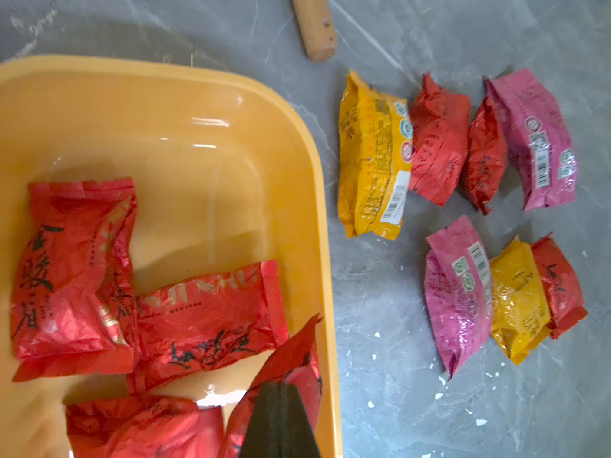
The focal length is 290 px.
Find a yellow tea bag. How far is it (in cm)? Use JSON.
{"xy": [373, 122], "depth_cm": 20.7}
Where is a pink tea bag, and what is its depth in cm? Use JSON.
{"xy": [457, 271], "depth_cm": 24.0}
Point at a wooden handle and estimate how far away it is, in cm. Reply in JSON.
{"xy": [310, 3], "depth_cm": 21.0}
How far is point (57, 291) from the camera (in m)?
0.14
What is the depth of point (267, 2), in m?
0.22
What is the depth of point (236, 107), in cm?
16.0
